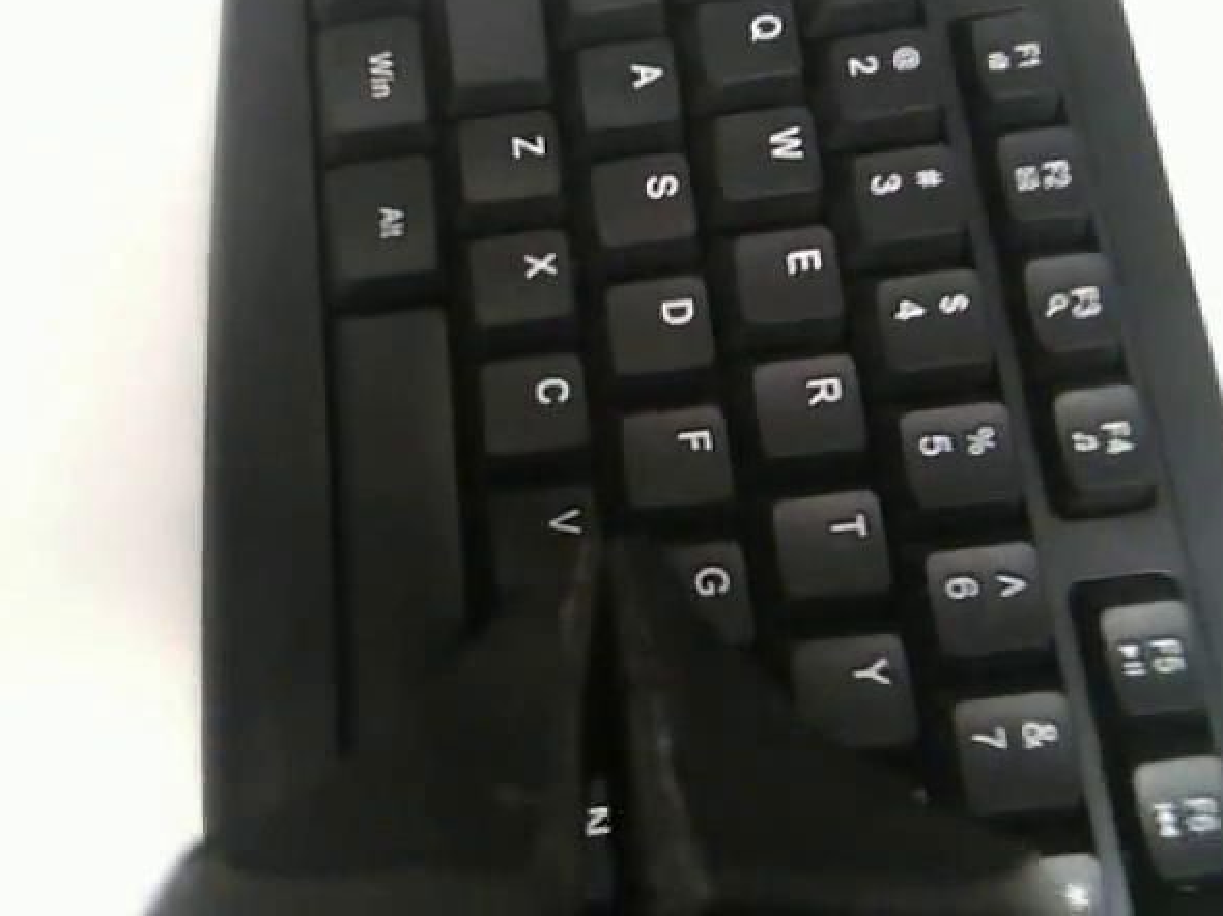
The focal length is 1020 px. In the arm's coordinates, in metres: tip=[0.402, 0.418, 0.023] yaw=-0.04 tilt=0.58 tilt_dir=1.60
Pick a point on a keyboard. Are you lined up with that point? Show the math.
Keyboard: at (749, 243)
Going straight down, the gripper lands at: (603, 656)
Offset right in the picture ≈ 0.021 m
Offset up in the picture ≈ 0.058 m
Picture right, in the arm's axes = (cos(yaw), sin(yaw)) = (cos(-0.04), sin(-0.04)) = (0.999, -0.040)
Picture up, in the arm's axes = (-sin(yaw), cos(yaw)) = (0.040, 0.999)
Move = offset right · picture right + offset up · picture up = 0.021 · (0.999, -0.040) + 0.058 · (0.040, 0.999) = (0.023, 0.057) m
New position = tip + move = (0.402, 0.418) + (0.023, 0.057) = (0.425, 0.475) m
Length of the move = √(0.023² + 0.057²) = 0.061 m
Lined up (within 0.02 m)? 0.061 ≥ 0.02, so no
